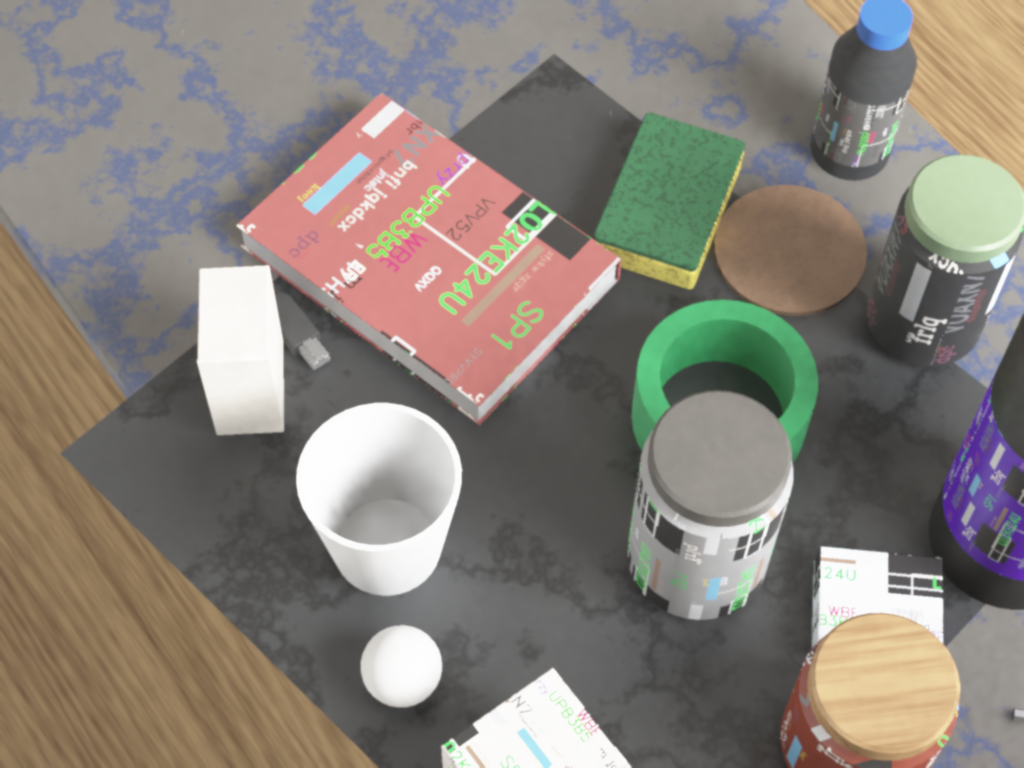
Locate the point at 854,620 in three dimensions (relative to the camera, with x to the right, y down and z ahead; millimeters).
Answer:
(170, 118, 957)

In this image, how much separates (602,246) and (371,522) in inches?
8.64

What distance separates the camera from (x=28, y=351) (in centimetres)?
216.3

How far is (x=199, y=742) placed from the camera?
6.377ft

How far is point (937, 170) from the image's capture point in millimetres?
1053

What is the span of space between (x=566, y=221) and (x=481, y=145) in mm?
92

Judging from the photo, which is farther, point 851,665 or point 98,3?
point 98,3

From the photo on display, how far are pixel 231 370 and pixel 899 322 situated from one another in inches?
15.00

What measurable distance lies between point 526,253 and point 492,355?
7.3 centimetres

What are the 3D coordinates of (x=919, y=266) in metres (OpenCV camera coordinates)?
(0.223, -0.064, 1.055)

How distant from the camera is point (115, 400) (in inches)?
84.01

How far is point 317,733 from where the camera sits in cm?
195.0

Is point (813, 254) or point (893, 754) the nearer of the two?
point (893, 754)

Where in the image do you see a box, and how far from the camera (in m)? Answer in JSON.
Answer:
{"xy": [240, 349], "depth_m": 1.042}

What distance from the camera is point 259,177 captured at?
120.2 cm

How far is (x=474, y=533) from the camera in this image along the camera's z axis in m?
1.084

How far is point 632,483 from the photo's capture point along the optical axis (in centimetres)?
110.0

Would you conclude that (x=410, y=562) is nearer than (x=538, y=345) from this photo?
Yes
